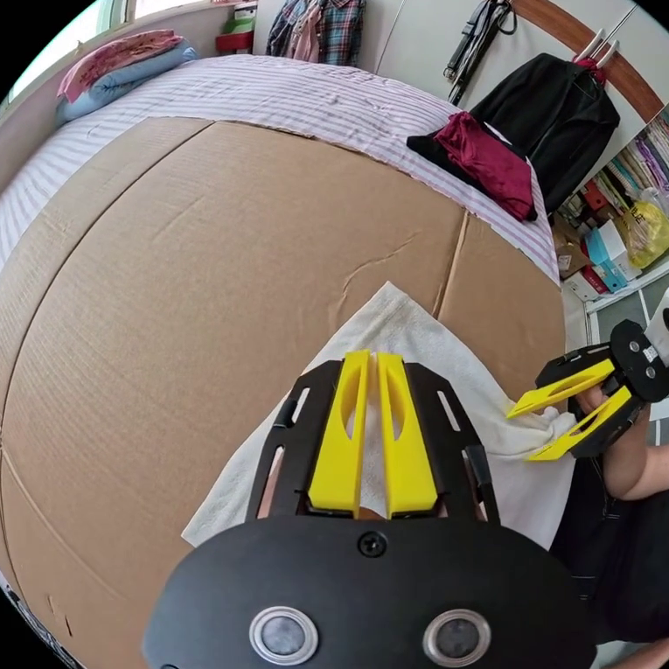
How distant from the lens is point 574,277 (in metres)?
1.596

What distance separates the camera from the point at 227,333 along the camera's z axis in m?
0.283

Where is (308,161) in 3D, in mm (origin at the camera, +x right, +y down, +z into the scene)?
(-59, -334, 415)

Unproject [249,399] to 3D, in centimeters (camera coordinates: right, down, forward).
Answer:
(-9.5, 7.0, 26.0)

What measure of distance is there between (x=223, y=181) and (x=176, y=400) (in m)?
0.366

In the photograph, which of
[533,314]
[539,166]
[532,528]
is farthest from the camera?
[539,166]

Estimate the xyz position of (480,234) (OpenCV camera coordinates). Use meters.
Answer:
(0.285, -0.207, 0.417)

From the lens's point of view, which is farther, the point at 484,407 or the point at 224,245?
the point at 224,245

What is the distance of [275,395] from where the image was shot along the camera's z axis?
26.5 cm

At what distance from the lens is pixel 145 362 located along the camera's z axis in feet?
0.842

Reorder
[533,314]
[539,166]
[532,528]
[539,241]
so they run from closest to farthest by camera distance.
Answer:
[532,528]
[533,314]
[539,241]
[539,166]

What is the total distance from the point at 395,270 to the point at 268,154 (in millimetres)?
353

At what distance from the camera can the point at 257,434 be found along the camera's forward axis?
23.4cm

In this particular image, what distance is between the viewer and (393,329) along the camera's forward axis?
293 mm

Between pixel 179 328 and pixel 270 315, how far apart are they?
0.386 ft

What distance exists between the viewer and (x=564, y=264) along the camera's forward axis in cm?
156.2

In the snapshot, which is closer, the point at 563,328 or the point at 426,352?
the point at 426,352

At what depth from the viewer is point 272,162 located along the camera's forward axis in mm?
405

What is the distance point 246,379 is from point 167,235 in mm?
266

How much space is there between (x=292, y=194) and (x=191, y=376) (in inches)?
12.38

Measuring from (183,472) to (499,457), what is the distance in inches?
14.67

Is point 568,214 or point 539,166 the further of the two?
point 568,214

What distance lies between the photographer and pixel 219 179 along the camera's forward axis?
376 millimetres
